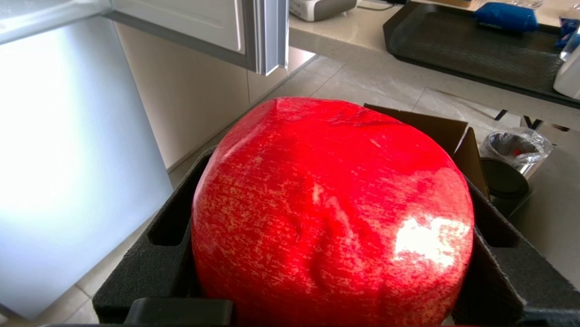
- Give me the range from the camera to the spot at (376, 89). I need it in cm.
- 208.8 centimetres from the camera.
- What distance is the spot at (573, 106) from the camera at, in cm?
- It's about 41.3 centimetres away.
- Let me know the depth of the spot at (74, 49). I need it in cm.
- Approximately 77.1 centimetres.
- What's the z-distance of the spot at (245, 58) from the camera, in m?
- Looks like 0.551 metres.
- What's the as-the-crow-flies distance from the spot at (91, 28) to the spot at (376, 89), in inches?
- Roughly 67.4 inches.
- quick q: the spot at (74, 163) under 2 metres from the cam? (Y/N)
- Y
